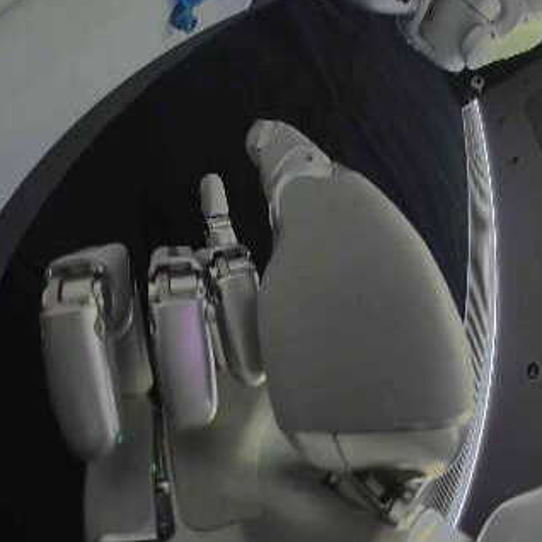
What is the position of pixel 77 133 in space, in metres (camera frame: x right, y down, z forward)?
(-0.184, -0.094, 0.154)

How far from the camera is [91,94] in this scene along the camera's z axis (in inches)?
5.27

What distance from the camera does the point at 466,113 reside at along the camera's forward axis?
1844 mm

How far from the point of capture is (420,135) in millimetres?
1164

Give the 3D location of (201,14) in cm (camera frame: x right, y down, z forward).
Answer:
(-8.1, -22.4, 18.2)

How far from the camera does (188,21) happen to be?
0.15 m

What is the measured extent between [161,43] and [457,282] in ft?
6.47

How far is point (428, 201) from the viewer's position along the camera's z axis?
1164 mm

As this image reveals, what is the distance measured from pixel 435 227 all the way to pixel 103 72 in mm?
1589

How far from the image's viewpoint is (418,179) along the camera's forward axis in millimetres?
1104

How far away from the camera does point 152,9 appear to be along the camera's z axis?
123mm

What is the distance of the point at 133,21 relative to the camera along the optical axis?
0.12m

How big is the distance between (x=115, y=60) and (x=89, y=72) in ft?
0.09

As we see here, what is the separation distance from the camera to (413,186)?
1.07m

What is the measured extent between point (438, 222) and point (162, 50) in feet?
5.25

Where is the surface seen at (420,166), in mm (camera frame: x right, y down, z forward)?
(891, -473, 1130)
